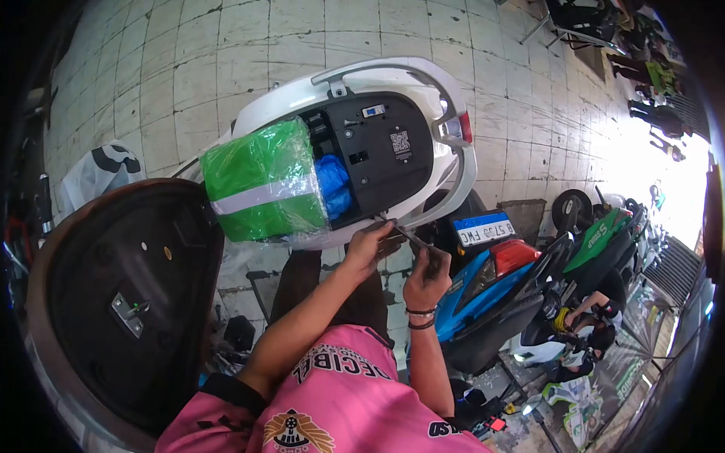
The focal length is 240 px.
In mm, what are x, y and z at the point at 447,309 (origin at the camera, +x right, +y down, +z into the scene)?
(326, 320, 824)

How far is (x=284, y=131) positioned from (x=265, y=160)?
70mm

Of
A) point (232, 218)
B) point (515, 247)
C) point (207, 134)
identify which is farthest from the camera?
point (207, 134)

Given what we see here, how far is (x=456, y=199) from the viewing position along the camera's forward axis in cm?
48.9

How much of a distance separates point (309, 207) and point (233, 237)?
0.23m

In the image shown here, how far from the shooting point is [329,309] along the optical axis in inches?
15.50

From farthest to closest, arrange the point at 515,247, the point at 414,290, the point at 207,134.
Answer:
the point at 207,134
the point at 515,247
the point at 414,290

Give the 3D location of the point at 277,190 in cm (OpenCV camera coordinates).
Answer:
(-17.6, -7.4, 45.9)

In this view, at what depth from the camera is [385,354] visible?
46.0 centimetres

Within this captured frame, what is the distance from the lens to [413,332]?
0.42 metres

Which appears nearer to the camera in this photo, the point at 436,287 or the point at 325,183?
the point at 436,287

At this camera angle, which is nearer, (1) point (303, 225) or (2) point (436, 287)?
(2) point (436, 287)

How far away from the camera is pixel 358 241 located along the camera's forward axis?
0.46m

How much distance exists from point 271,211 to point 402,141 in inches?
12.49

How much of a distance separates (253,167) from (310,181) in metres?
0.12

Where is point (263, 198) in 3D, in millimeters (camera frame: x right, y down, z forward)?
(-210, -60, 463)

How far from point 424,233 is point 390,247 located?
0.68m

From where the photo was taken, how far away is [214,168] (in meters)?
0.41

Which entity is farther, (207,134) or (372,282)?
(207,134)

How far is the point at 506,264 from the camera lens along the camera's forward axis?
2.042ft

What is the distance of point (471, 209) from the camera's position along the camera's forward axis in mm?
883

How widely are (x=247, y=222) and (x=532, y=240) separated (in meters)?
2.27

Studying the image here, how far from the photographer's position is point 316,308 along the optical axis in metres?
0.38
